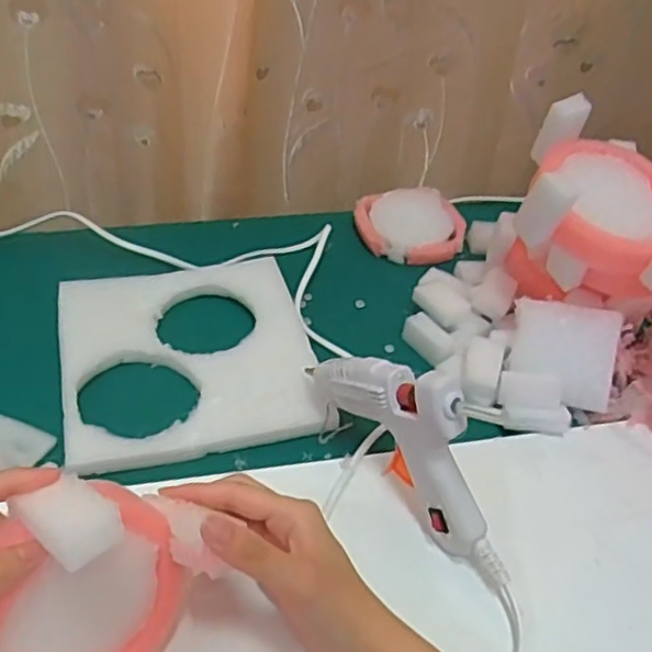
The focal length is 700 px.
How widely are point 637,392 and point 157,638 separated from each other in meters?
0.364

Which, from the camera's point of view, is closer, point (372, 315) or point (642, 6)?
point (372, 315)

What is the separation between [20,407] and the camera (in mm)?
471

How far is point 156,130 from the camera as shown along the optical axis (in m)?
0.691

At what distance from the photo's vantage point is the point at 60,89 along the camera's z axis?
2.214 feet

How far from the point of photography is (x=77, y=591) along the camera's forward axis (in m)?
0.312

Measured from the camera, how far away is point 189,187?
705 mm

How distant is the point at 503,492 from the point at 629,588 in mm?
89

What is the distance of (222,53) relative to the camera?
2.033ft

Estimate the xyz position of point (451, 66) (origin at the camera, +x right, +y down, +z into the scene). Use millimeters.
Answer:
(135, -279, 752)

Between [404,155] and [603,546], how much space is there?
0.515m

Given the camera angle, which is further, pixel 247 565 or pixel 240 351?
pixel 240 351

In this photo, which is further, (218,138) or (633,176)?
(218,138)

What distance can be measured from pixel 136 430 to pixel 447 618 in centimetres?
22.1

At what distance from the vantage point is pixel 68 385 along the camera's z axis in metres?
0.483

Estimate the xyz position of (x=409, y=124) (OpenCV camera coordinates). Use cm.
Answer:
(9.5, -22.8, 79.0)

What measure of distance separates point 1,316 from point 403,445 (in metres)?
0.323

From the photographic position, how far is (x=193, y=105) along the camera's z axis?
0.658m

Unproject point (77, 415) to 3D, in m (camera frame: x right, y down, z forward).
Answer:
(-0.164, 0.059, 0.461)

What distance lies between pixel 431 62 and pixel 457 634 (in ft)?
1.905

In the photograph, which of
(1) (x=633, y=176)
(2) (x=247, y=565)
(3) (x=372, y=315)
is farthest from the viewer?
(3) (x=372, y=315)

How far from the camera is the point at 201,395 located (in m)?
0.486

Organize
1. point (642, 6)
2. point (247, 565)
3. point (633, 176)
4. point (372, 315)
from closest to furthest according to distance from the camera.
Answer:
point (247, 565) < point (633, 176) < point (372, 315) < point (642, 6)
